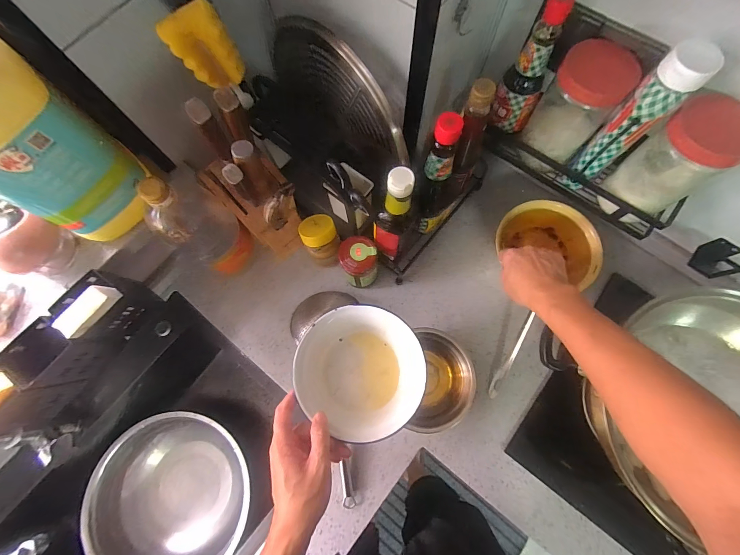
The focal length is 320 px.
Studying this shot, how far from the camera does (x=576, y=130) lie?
0.493 m

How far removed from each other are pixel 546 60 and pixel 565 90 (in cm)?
5.8

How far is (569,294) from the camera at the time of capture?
1.296 ft

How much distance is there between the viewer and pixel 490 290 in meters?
0.642

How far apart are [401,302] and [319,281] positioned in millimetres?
173

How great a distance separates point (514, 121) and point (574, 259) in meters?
0.297

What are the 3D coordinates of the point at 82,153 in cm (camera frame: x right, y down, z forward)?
(-33.4, -14.4, 37.3)

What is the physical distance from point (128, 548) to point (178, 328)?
46.0 cm

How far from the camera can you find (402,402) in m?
0.439

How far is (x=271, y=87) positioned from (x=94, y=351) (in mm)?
488

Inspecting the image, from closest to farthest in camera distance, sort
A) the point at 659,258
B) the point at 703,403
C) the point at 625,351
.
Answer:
the point at 703,403 → the point at 625,351 → the point at 659,258

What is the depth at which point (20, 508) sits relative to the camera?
1.886 ft

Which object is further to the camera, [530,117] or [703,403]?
[530,117]

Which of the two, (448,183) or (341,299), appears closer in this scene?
(448,183)

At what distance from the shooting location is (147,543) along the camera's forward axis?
2.193 ft

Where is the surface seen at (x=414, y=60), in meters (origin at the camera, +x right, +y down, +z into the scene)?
(0.055, -0.269, 0.398)

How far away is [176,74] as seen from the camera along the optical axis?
448 mm

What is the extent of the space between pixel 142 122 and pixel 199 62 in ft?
0.471

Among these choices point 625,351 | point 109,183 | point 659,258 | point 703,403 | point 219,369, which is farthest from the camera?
point 219,369

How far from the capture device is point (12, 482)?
1.882 ft

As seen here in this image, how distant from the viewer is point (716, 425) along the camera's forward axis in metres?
0.254

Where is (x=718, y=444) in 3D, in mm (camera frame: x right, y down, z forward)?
(265, 127, 245)

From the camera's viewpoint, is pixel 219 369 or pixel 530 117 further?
pixel 219 369
